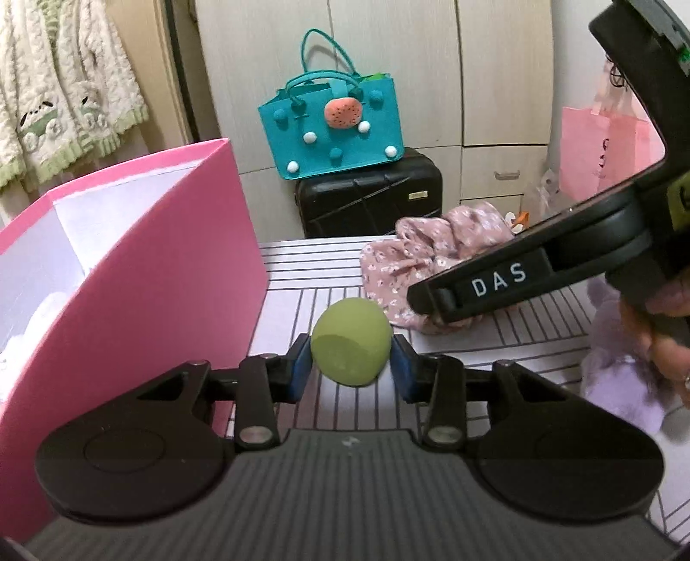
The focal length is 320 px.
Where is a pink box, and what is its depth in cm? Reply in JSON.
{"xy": [149, 246], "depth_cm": 9.8}
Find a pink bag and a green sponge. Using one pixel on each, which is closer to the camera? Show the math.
Pink bag: pixel (609, 141), depth: about 53.2 cm
Green sponge: pixel (350, 338), depth: about 13.7 cm
Depths: 13.7 < 53.2
Closer: green sponge
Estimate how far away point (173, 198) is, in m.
0.11
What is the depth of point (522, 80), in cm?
75.4
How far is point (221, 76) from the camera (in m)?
0.70
